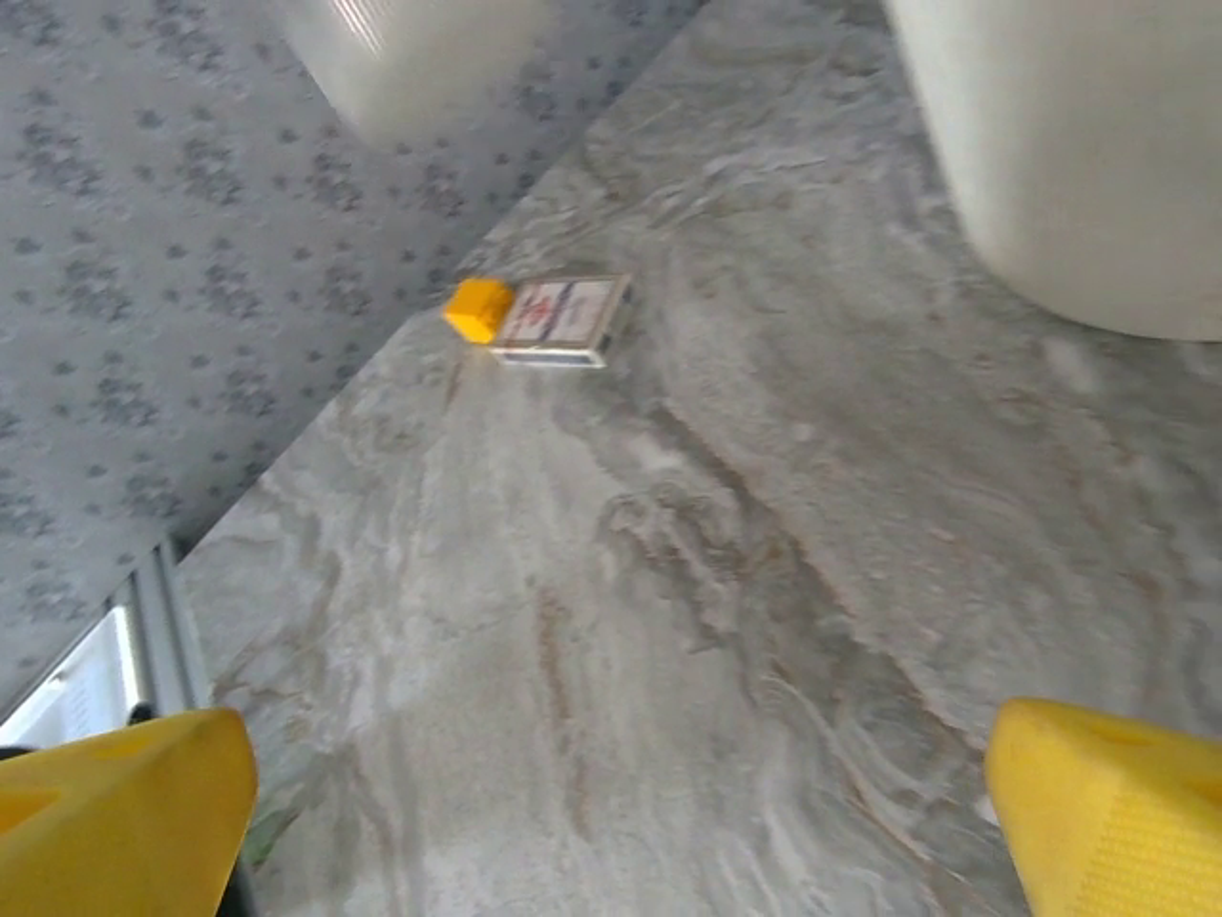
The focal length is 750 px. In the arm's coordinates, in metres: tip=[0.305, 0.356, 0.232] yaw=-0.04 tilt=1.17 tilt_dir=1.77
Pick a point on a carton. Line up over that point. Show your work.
Carton: pixel (554, 316)
Spot straight below the gripper: (940, 914)
Error right in the picture ~ -0.139 m
Error up in the picture ~ 0.332 m
Picture right, in the arm's axes = (cos(yaw), sin(yaw)) = (cos(-0.04), sin(-0.04)) = (0.999, -0.040)
Picture up, in the arm's axes = (-sin(yaw), cos(yaw)) = (0.040, 0.999)
Move = error right * picture right + error up * picture up = -0.139 * (0.999, -0.040) + 0.332 * (0.040, 0.999) = (-0.126, 0.337) m
Target = tip + move = (0.305, 0.356) + (-0.126, 0.337) = (0.179, 0.693) m
Distance to move = sqrt((-0.126)**2 + 0.337**2) = 0.360 m
Already lined up (within 0.02 m)? 0.360 >= 0.02, so no
